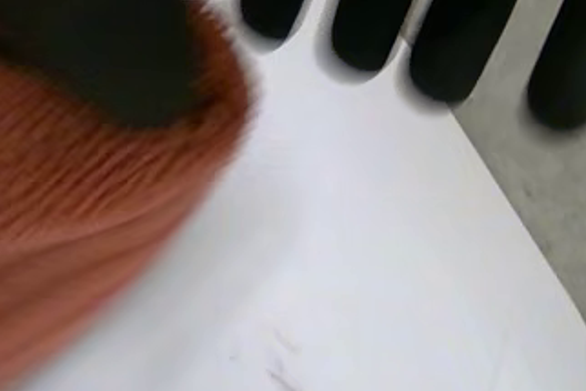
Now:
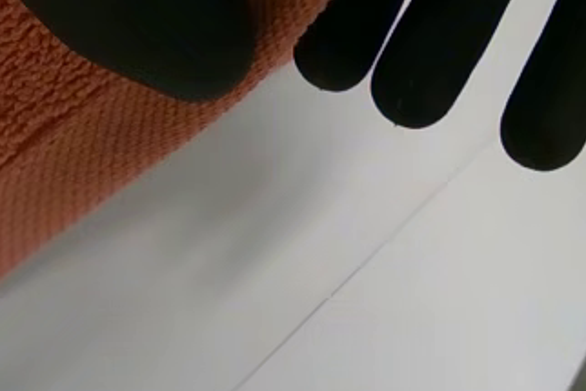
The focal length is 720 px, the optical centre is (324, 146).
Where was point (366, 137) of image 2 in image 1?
out of view
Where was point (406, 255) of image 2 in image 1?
out of view
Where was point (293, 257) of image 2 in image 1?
out of view
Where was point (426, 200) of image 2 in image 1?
out of view
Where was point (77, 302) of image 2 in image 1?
out of view
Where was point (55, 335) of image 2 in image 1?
out of view
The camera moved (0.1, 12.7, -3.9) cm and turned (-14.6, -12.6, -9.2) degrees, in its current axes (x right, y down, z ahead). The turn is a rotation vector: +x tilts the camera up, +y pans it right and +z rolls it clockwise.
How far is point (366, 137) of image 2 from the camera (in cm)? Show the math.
Same point in image 1: out of view, so can't triangulate
Depth by eye ≈ 28.5 cm
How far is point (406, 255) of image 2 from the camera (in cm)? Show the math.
Same point in image 1: out of view, so can't triangulate
Depth by eye ≈ 28.7 cm
